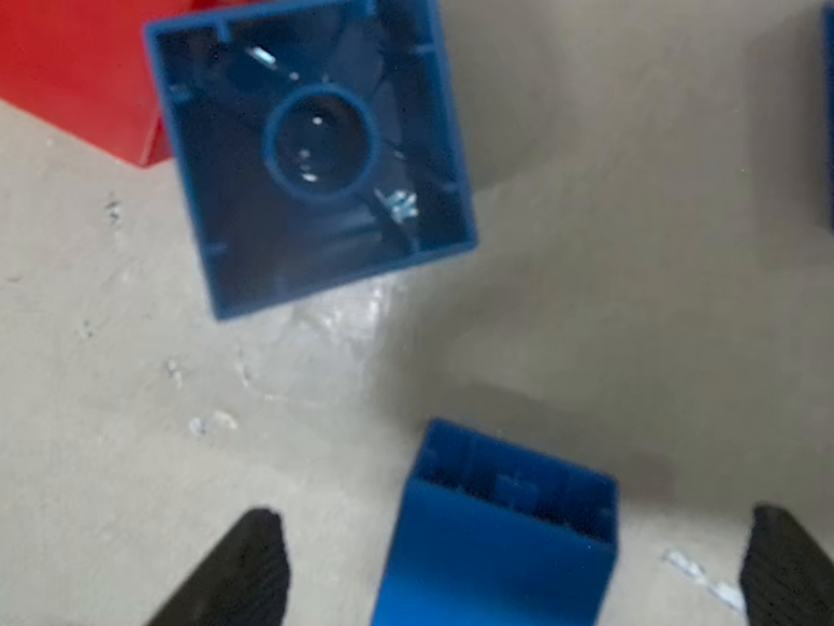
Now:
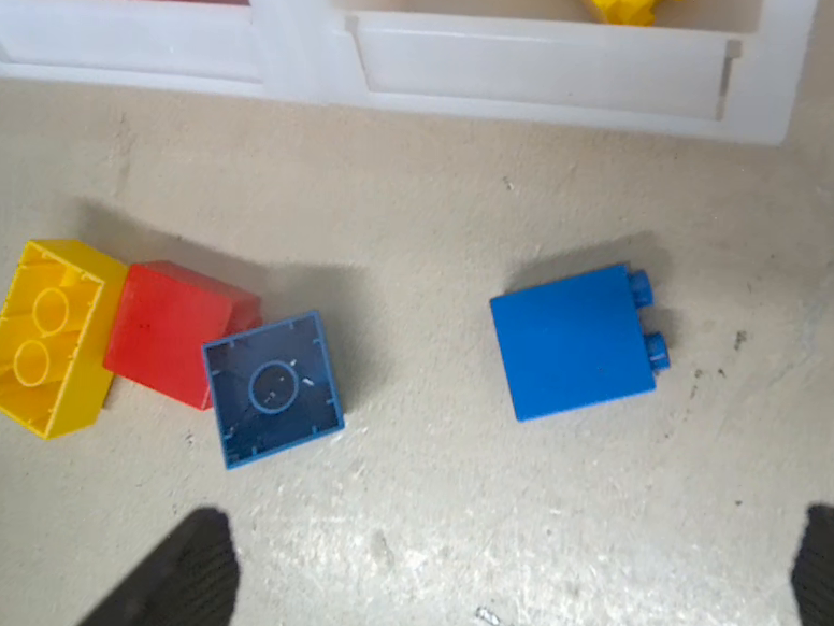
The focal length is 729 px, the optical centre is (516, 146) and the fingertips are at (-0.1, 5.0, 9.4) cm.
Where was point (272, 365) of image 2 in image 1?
[318, 94]
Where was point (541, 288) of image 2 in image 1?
out of view
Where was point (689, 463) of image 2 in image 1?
out of view
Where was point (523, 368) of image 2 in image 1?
out of view
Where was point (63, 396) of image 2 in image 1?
out of view
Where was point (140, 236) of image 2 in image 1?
out of view
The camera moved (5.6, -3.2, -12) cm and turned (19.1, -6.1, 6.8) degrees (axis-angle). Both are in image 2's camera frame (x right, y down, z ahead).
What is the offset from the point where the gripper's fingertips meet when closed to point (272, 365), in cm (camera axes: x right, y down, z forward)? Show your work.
Same point in image 1: (318, 94)
Lens distortion: small
With the camera's turn undone = (318, 94) rotated by (-19.1, 6.1, -6.8) degrees = (404, 360)
Parallax in x = 404 − 272 = 132 px
Pixels from centre = 404 − 516 = -112 px
Depth = (focal length × move right − pixels from centre × move ahead) ÷ parallax = (729 × 5.6 − (-112) × (-12)) ÷ 132 = (4082.4 − 1344) ÷ 132 = 2738.4 ÷ 132 = 20.7 cm
Right of the camera ≈ -7.0 cm
Down from the camera ≈ 5.9 cm
From the fingertips = (right, down, depth) − fingertips = (-7.0, 5.9, 20.7) − (-0.1, 5.0, 9.4) = (-6.9, 0.9, 11.3) cm
Between the fingers? no
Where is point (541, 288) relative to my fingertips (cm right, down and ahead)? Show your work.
Same point in image 1: out of view, so can't triangulate
Estimated depth ≈ 19.7 cm
Right of the camera ≈ 0.7 cm
Down from the camera ≈ 3.6 cm
From the fingertips = (right, down, depth) − fingertips = (0.7, 3.6, 19.7) − (-0.1, 5.0, 9.4) = (0.8, -1.4, 10.3) cm
Between the fingers? no
